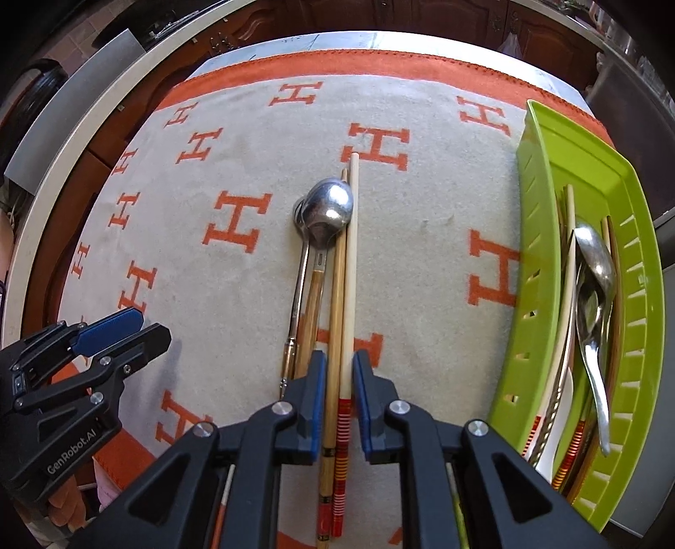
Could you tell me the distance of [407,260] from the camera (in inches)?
5.37

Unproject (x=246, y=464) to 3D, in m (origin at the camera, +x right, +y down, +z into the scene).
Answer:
(-0.024, 0.045, 0.053)

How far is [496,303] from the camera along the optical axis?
0.122 metres

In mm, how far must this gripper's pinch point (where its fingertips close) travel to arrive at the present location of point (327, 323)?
21

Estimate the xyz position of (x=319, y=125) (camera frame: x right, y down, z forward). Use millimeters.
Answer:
(-15, -132, 174)

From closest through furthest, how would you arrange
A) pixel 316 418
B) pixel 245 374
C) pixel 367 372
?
pixel 316 418 < pixel 367 372 < pixel 245 374

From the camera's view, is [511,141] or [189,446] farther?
[511,141]

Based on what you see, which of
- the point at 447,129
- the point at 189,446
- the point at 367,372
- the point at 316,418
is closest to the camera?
the point at 189,446

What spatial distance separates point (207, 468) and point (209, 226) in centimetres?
15.9

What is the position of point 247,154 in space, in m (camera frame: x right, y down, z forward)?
(-0.074, -0.111, 0.178)

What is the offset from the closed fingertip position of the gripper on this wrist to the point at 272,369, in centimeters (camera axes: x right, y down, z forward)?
(-3.7, 0.6, 0.4)

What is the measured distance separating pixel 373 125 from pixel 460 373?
0.179m

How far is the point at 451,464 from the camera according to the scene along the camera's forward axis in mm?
63

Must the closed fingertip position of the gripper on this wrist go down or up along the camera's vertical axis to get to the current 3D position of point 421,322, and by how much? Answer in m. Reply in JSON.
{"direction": "up", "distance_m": 0.020}

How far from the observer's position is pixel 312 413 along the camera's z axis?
0.077 m

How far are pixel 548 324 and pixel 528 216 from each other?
0.078m

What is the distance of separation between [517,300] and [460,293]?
0.036 metres

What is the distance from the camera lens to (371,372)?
0.333 ft

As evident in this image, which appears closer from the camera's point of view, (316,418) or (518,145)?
(316,418)

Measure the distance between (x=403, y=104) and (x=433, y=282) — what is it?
0.512ft

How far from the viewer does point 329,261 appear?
0.143 m

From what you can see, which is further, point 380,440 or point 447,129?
point 447,129

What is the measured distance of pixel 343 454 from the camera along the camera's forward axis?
0.356 ft

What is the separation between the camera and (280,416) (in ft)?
0.242

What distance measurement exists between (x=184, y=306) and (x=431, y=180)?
0.183 metres

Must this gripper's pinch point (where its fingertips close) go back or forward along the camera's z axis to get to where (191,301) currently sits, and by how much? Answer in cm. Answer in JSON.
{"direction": "forward", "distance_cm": 2.3}

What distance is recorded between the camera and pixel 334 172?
15.9cm
